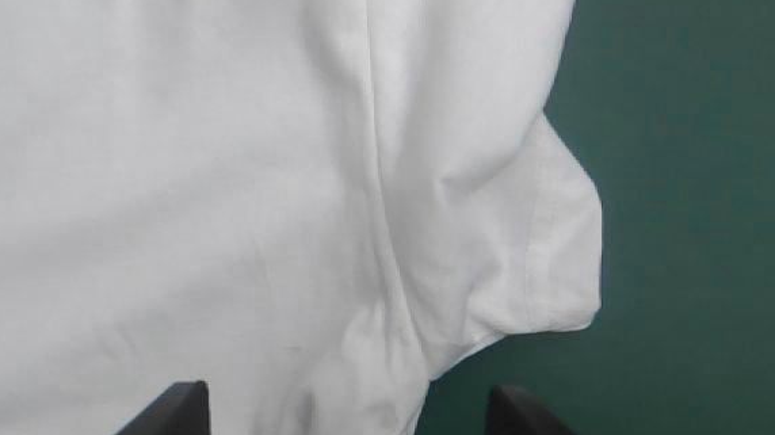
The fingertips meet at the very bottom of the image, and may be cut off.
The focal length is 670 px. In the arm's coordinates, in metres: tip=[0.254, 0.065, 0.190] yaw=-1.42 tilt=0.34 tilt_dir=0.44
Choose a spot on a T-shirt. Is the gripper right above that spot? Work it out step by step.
T-shirt: pixel (285, 184)
Going straight down, the gripper lands at: (372, 348)
Gap right in the picture ≈ -0.032 m
Gap up in the picture ≈ 0.052 m
Picture right, in the arm's axes = (cos(yaw), sin(yaw)) = (cos(-1.42), sin(-1.42)) = (0.150, -0.989)
Picture up, in the arm's axes = (-sin(yaw), cos(yaw)) = (0.989, 0.150)
Move = gap right · picture right + gap up · picture up = -0.032 · (0.150, -0.989) + 0.052 · (0.989, 0.150) = (0.047, 0.039) m
Goal = tip + move = (0.254, 0.065) + (0.047, 0.039) = (0.301, 0.104) m
Distance to move = √(0.047² + 0.039²) = 0.061 m
Lined up (within 0.02 m)? 0.061 ≥ 0.02, so no
